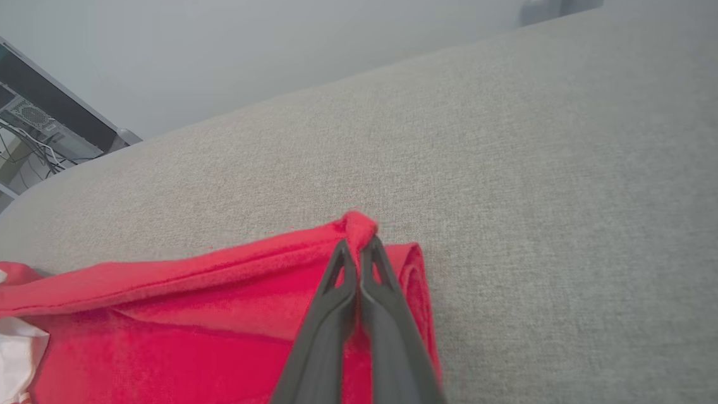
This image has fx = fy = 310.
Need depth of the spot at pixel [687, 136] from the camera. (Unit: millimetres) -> Its depth is about 148mm.
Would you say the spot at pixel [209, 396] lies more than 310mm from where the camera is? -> no
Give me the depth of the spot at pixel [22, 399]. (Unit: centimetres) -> Depth: 19.9cm.
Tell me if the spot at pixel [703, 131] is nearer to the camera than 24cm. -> yes
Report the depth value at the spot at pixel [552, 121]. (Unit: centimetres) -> Looks like 18.1cm.
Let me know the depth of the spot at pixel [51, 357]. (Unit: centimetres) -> Around 21.4cm.
